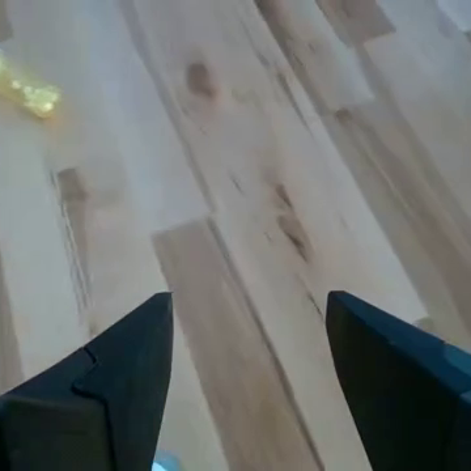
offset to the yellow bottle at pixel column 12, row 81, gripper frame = left by 157 mm, then up by 53 mm, then forward by 223 mm
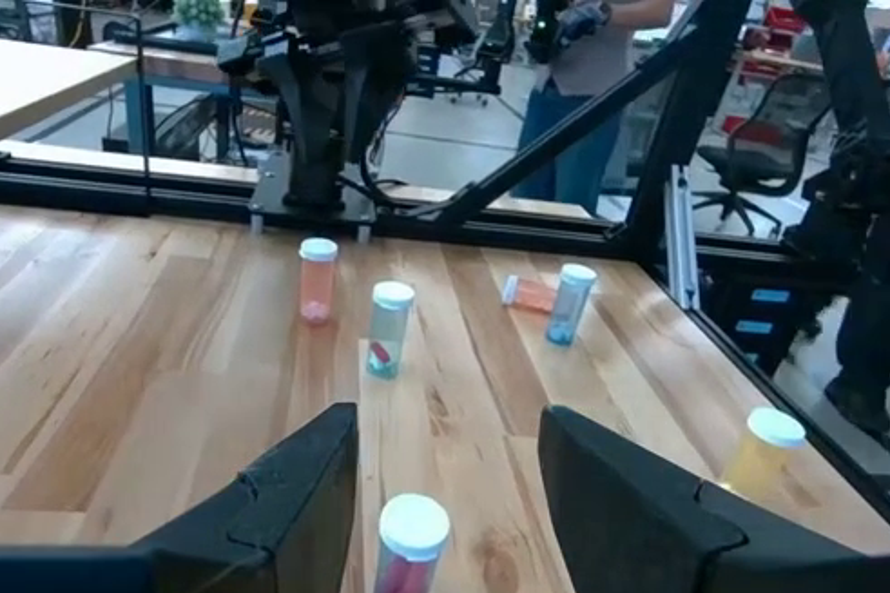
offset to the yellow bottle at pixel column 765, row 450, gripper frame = right by 182 mm, then down by 112 mm, then forward by 177 mm
